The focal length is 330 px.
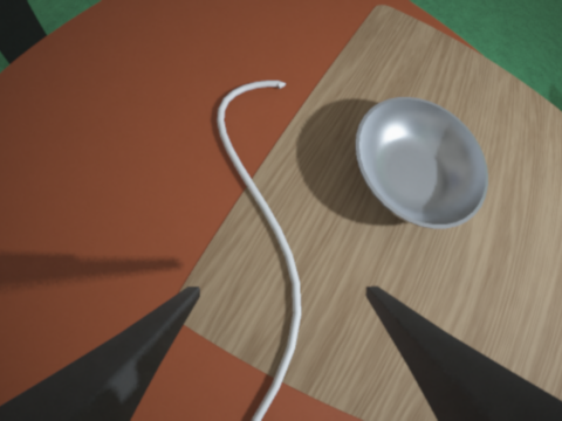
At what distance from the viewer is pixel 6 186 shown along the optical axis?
0.865 ft

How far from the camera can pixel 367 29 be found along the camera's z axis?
0.35 metres

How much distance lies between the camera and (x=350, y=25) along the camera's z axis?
13.93 inches

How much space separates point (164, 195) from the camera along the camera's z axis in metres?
0.27

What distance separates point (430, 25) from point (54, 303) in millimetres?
535

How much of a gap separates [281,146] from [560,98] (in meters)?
1.97

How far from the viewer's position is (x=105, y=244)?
0.822ft

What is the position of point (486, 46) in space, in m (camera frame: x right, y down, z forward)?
(1.109, -0.893, 1.395)

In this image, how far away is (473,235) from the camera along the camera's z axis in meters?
0.27

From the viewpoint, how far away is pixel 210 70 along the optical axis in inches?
12.48

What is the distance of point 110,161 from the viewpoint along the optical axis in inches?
10.90

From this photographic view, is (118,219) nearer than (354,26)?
Yes

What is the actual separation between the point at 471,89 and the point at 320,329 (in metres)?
0.32

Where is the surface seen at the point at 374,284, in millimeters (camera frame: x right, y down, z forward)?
(73, 59, 249)

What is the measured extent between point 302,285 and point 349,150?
128 mm

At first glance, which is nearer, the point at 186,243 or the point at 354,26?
the point at 186,243
